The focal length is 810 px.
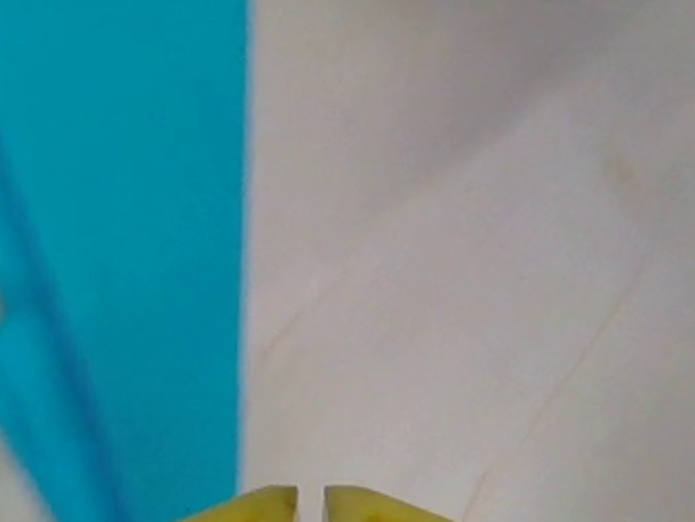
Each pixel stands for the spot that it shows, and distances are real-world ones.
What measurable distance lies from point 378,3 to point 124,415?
0.285 feet

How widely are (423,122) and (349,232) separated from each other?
0.03m

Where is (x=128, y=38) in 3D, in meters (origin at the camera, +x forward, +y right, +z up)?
(0.122, -0.034, 0.034)

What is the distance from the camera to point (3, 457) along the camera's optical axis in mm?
117

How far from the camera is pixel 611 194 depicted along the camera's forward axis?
0.20m

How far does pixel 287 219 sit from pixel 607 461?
11.6cm

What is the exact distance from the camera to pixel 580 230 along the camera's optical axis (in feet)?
0.64

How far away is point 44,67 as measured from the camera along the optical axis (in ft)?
0.37

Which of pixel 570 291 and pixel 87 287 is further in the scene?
pixel 570 291

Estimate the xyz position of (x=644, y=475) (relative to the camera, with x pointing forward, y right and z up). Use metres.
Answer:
(0.222, 0.078, -0.057)

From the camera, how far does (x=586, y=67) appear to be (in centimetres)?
19.0

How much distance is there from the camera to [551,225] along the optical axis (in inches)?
7.40

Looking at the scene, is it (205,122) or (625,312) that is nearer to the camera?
(205,122)

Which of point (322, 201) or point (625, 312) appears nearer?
point (322, 201)

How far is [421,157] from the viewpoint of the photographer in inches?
6.36

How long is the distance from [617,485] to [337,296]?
4.21 inches

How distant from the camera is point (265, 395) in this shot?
0.14 metres

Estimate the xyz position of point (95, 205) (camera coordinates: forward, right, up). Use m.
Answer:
(0.121, -0.038, 0.009)

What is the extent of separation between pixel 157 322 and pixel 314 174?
0.04 metres

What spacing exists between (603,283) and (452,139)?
2.45 inches

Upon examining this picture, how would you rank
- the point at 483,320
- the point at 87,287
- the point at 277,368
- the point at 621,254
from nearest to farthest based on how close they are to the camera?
1. the point at 87,287
2. the point at 277,368
3. the point at 483,320
4. the point at 621,254

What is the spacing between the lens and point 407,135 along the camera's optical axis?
0.520 ft

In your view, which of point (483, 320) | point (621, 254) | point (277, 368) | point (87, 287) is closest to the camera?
point (87, 287)
